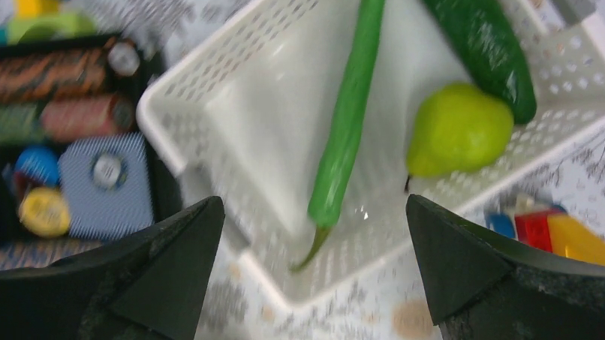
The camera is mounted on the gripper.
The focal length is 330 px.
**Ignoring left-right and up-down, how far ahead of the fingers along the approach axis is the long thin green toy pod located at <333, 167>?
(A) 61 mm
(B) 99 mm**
B

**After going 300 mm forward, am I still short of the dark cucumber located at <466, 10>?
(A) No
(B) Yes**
A

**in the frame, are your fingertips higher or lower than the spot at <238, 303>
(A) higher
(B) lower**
A

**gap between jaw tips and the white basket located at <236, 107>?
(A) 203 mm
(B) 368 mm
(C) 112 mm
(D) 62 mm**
A

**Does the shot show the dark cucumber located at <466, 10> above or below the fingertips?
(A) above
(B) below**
A

